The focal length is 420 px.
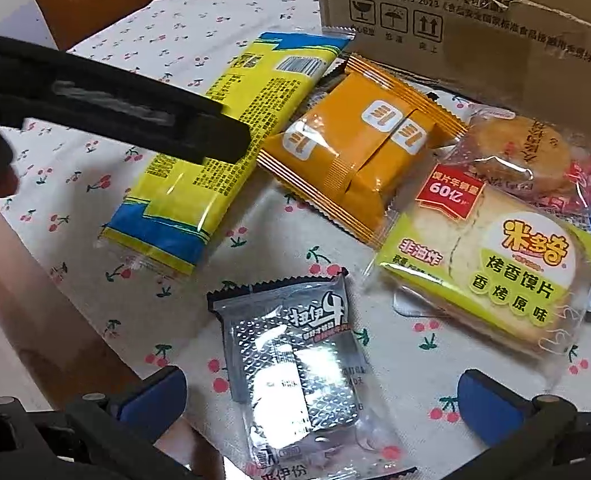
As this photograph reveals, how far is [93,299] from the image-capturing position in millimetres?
187

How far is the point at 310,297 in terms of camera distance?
162 millimetres

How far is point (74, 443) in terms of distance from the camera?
0.076 meters

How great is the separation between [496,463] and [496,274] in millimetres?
98

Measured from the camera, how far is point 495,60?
21.5 centimetres

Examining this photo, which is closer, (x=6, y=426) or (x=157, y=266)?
(x=6, y=426)

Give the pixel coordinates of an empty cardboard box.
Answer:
(508, 29)

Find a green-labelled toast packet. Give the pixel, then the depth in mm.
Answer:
(496,266), 146 mm

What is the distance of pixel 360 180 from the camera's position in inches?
6.86

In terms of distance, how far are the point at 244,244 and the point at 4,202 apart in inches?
7.58

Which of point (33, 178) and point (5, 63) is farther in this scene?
point (33, 178)

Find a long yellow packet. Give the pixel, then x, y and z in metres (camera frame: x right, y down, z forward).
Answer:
(264, 93), at (-0.018, -0.081, 0.223)

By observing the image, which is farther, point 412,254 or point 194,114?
point 412,254

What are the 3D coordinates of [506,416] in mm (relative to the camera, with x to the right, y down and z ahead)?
(55, 46, 94)

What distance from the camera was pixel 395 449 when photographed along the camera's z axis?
13.1 cm

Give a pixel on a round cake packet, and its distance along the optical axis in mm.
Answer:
(525, 148), 183 mm

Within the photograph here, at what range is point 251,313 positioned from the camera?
0.163 metres

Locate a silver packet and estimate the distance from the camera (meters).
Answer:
[304,368], 0.145 meters

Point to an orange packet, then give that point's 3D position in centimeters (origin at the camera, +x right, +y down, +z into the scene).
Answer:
(366, 148), at (3.0, -4.0, 17.8)

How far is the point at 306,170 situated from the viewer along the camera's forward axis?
0.187 m

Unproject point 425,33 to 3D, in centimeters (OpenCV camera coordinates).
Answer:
(7.9, -13.2, 23.5)

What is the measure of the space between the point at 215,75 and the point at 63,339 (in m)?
0.220

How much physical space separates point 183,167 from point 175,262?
0.052 m
